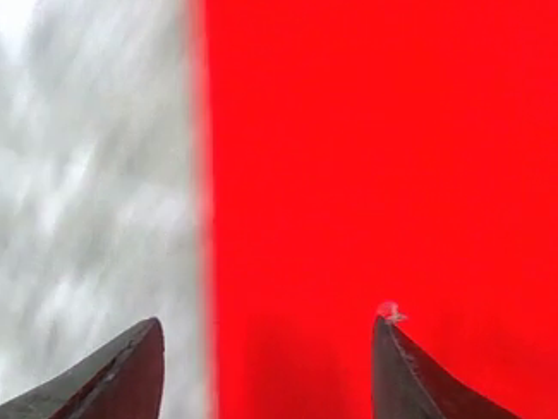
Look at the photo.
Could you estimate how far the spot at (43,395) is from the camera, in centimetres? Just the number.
9.9
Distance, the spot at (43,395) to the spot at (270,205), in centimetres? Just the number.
12.2
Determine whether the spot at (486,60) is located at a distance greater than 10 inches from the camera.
No
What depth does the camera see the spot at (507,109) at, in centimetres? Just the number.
20.7
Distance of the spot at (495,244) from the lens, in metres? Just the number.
0.216
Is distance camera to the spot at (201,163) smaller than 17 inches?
Yes
